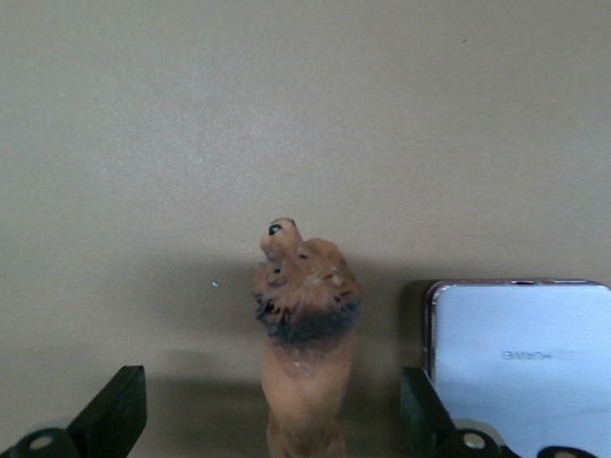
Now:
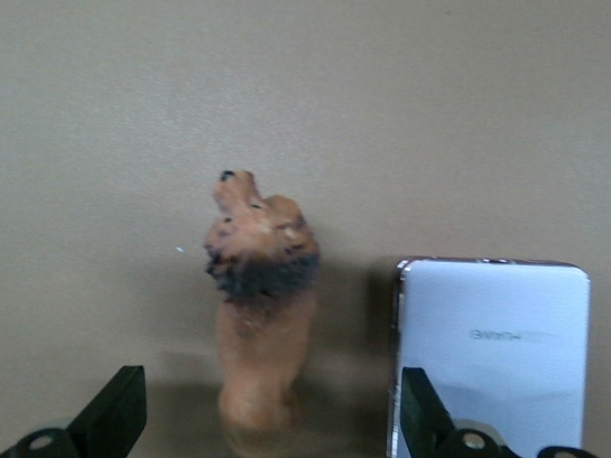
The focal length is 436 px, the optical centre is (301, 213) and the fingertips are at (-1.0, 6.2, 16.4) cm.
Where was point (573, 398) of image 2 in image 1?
[606, 413]
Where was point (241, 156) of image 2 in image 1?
[270, 190]
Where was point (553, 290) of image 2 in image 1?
[581, 309]
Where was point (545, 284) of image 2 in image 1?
[573, 304]
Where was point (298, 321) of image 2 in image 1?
[344, 358]
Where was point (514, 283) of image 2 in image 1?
[542, 304]
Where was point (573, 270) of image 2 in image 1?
[599, 288]
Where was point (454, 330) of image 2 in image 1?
[487, 352]
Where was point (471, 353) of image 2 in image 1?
[504, 373]
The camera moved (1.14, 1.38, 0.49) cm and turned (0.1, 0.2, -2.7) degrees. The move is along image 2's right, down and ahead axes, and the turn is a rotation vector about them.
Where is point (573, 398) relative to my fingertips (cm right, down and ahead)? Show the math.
Match in image 1: (606, 413)
Lens distortion: small
Without the rotation = (606, 413) rotated by (-0.1, -0.2, 2.7) degrees = (594, 428)
Shift in y = 428 - 398 = 30 px
Pixels from centre = 428 - 213 = 215 px
Depth = (focal length * move down - pixels from centre * move ahead) / shift = (436 * 1.38 - 215 * 0.49) / 30 = (601.68 - 105.35) / 30 = 496.33 / 30 = 16.5 cm
Right of the camera ~ 10.4 cm
Down from the camera ~ 7.1 cm
Offset = (right, down, depth) - fingertips = (10.4, 7.1, 16.5) - (-1.0, 6.2, 16.4) = (11.4, 0.9, 0.1) cm
Between the fingers? no
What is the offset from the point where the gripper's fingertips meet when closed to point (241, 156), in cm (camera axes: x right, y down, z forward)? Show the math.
Match in image 1: (270, 190)
Lens distortion: small
Without the rotation = (270, 190) rotated by (-0.1, -0.2, 2.7) degrees = (270, 189)
Shift in y = 189 - 156 = 33 px
Pixels from centre = 189 - 213 = -24 px
Depth = (focal length * move down - pixels from centre * move ahead) / shift = (436 * 1.38 - (-24) * 0.49) / 33 = (601.68 - (-11.76)) / 33 = 613.44 / 33 = 18.6 cm
Right of the camera = (x - centre x) * depth / focal length = (241 - 301) * 18.6 / 436 = -2.6 cm
Down from the camera = (y - centre y) * depth / focal length = (156 - 213) * 18.6 / 436 = -2.4 cm
Offset = (right, down, depth) - fingertips = (-2.6, -2.4, 18.6) - (-1.0, 6.2, 16.4) = (-1.6, -8.6, 2.2) cm
Between the fingers? no
